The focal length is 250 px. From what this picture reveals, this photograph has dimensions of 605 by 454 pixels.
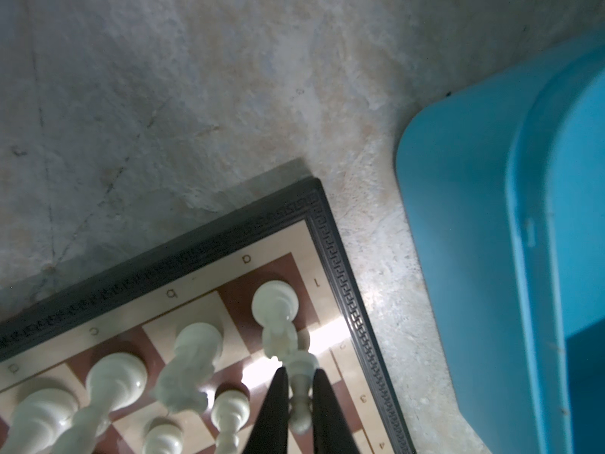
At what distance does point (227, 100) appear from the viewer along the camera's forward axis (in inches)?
3.85

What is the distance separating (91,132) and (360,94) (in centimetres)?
10.3

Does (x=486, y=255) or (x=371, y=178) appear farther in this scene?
(x=371, y=178)

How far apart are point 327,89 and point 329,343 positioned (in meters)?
0.099

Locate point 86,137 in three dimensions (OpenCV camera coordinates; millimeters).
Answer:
(-79, -31, 92)

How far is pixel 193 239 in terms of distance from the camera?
3.78 inches

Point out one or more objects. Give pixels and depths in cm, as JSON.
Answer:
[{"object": "white pawn", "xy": [301, 392], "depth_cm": 8.2}, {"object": "corner rook", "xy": [273, 305], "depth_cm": 9.5}]

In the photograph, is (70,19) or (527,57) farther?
(527,57)

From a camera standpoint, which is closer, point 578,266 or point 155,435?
point 155,435

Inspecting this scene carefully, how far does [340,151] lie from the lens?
109mm

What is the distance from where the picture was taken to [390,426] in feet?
0.415

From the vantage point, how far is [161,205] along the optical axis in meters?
0.102

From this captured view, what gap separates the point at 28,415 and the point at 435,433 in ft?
0.653

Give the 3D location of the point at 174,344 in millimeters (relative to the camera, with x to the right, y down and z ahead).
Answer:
(-49, 42, 97)

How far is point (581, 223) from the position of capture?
13.5 centimetres

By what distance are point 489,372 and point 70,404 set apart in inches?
6.44

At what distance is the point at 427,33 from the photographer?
0.105 metres

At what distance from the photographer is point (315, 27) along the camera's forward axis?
0.320 feet
